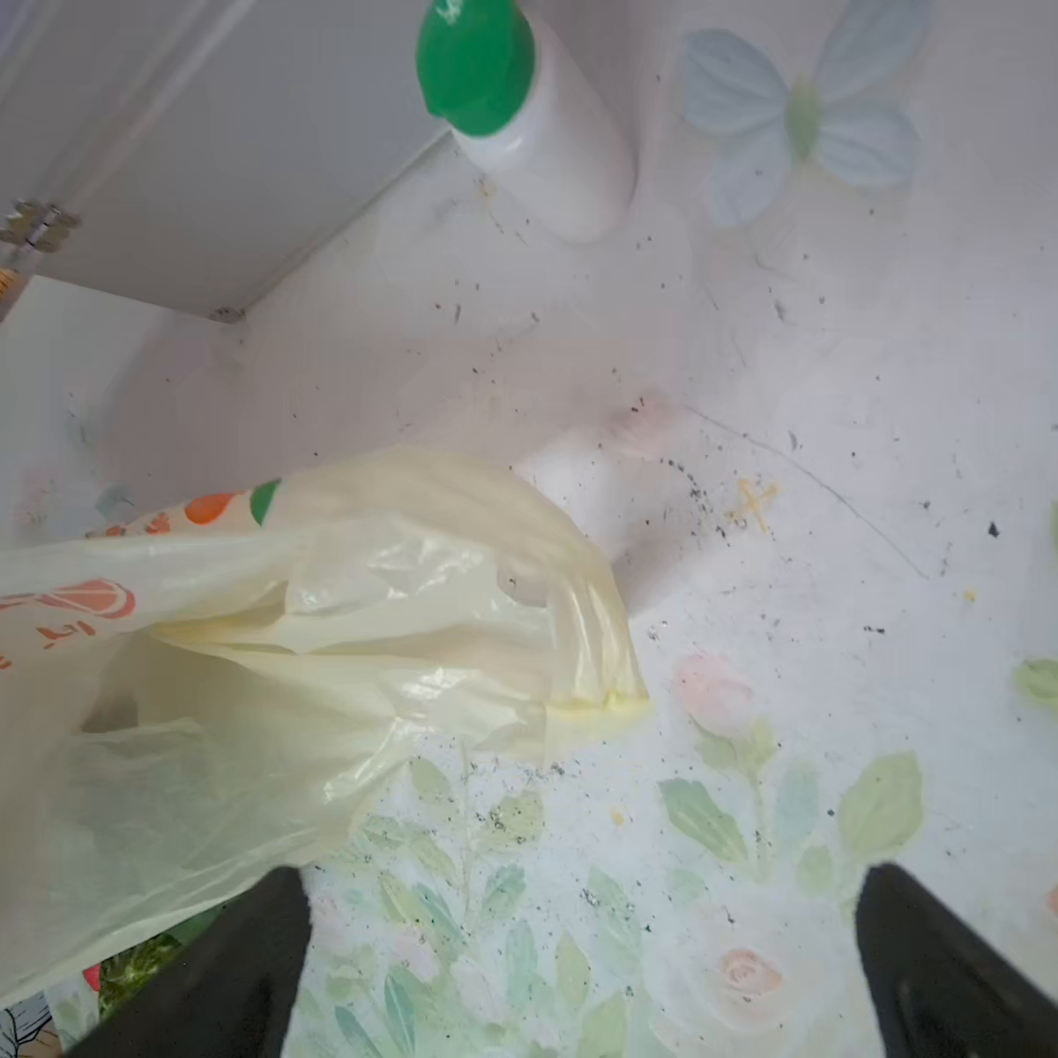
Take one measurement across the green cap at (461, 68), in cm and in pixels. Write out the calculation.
Real size ≈ 4.0 cm
Endpoints: (417, 68), (533, 68)
Size in the image = 533 - 417 = 116 px
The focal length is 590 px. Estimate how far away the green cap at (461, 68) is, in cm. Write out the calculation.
Distance from the camera = focal length * real size / size in the image = 590 * 4.0 / 116 = 20.3 cm
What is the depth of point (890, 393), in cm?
25.2
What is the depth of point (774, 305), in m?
0.266
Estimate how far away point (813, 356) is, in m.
0.262
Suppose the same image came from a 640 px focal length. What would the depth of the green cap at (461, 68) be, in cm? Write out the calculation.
Distance from the camera = focal length * real size / size in the image = 640 * 4.0 / 116 = 22.1 cm
